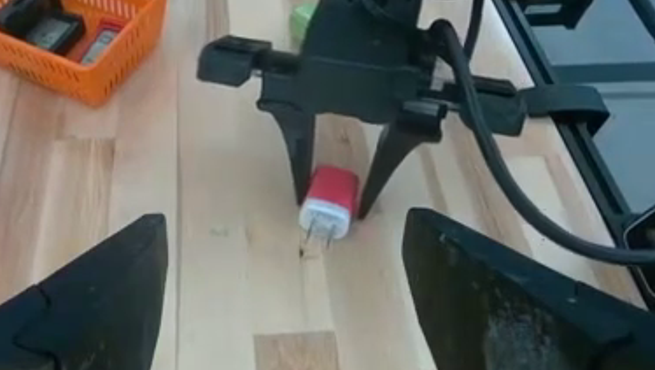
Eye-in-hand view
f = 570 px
> Estimate the distance that separates the spot at pixel (135, 35) and the spot at pixel (620, 120). Give it in cm.
About 152.6 cm, straight-line.
> Please report the distance between the lens and the spot at pixel (471, 223). Give it in cm.
Depth: 38.6 cm.
> How far are the spot at pixel (258, 265) and the spot at pixel (242, 100) from each other (cm)?
Estimated: 13.4 cm.
